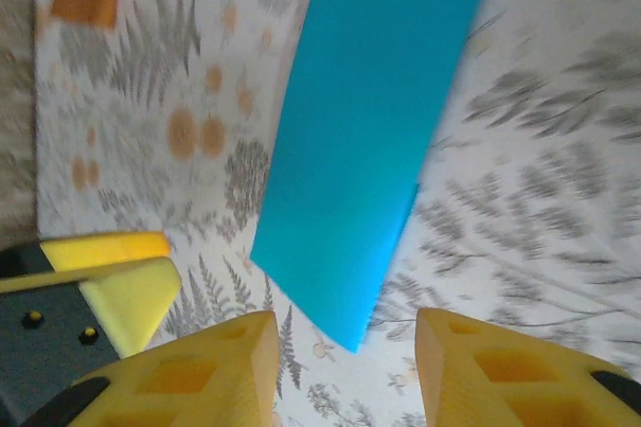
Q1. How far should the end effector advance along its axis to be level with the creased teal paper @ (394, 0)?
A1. about 14 centimetres

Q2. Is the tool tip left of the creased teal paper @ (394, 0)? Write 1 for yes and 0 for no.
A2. 1

